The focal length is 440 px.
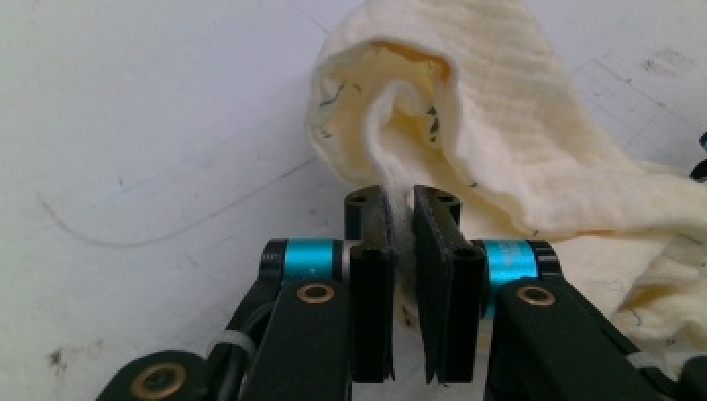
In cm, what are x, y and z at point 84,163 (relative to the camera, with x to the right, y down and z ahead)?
(-9.2, -1.3, 15.1)

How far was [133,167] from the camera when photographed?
0.15 meters

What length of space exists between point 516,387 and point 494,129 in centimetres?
9.7

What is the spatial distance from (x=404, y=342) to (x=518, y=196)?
57 millimetres

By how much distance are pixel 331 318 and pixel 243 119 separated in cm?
13.1

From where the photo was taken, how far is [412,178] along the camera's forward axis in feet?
0.40

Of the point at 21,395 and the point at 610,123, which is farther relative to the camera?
the point at 610,123

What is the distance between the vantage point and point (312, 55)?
0.696 ft

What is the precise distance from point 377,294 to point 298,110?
0.12 metres

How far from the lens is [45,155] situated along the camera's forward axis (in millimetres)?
150

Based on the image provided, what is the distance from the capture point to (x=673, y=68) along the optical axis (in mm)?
283

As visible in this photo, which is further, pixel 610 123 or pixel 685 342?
pixel 610 123

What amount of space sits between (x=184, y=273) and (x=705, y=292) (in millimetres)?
163

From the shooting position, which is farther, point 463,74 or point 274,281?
point 463,74

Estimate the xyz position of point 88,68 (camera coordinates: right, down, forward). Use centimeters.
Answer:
(-10.7, -5.3, 17.8)

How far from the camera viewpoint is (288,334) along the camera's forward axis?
0.06 m

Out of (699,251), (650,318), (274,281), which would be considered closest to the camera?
(274,281)

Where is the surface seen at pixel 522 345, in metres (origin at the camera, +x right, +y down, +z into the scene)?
(0.024, 0.021, 0.062)

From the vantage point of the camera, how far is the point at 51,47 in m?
0.18

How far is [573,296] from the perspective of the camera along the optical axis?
7.7 centimetres

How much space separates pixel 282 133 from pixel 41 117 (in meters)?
0.09

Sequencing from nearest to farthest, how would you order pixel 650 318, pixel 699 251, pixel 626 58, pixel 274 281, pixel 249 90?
pixel 274 281 < pixel 650 318 < pixel 699 251 < pixel 249 90 < pixel 626 58

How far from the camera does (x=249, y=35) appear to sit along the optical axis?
0.21m
